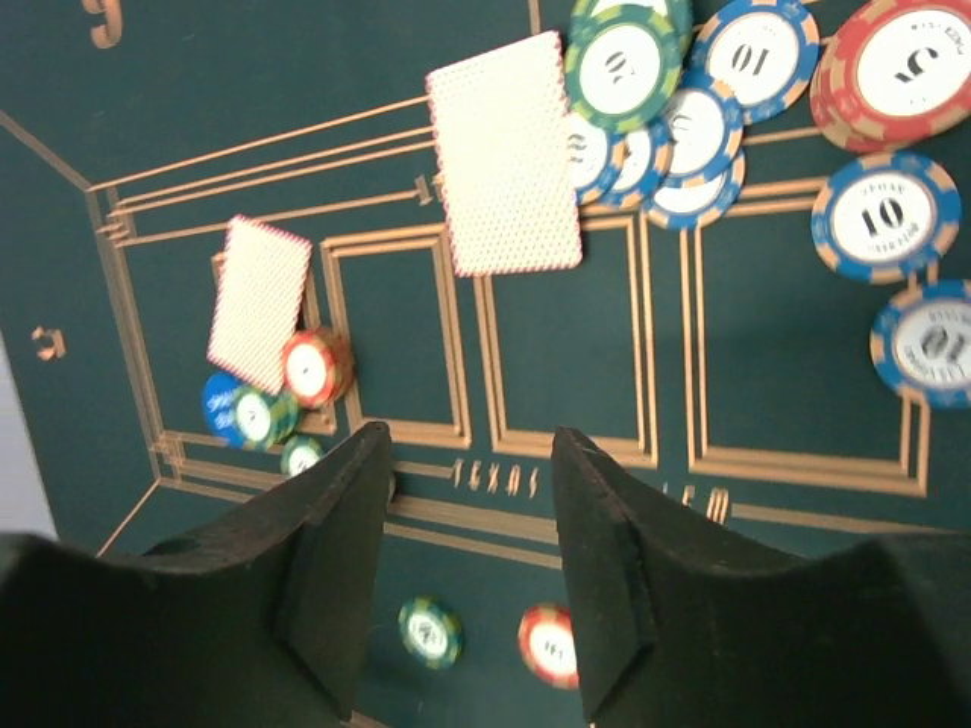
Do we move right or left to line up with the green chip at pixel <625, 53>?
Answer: Right.
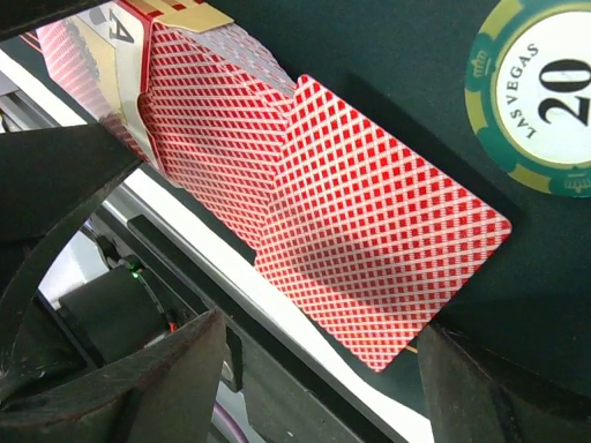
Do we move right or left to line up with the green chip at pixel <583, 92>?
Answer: Right.
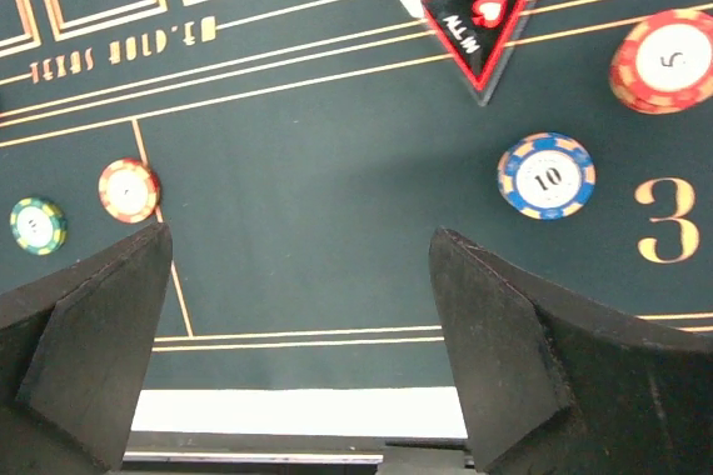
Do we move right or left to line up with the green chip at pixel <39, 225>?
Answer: Left.
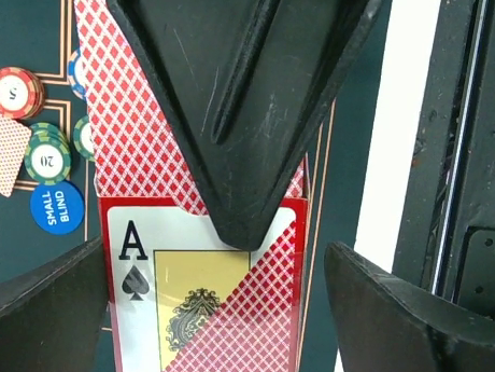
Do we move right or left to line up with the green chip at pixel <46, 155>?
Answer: Left.
